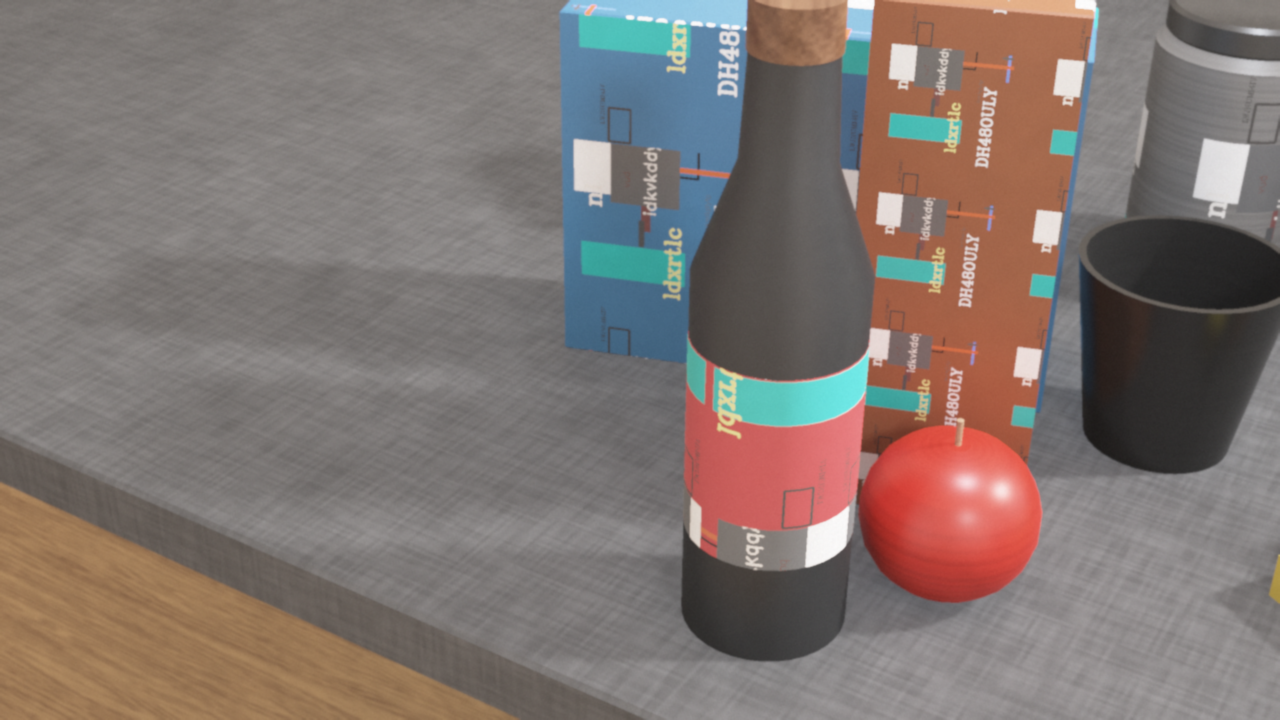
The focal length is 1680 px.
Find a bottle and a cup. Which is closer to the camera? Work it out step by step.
Bottle: pixel (777, 356), depth ≈ 52.6 cm
Cup: pixel (1171, 356), depth ≈ 65.4 cm
Comparison: 52.6 < 65.4
Answer: bottle
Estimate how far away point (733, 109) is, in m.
0.696
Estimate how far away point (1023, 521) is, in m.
0.590
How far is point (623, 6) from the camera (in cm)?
69.9
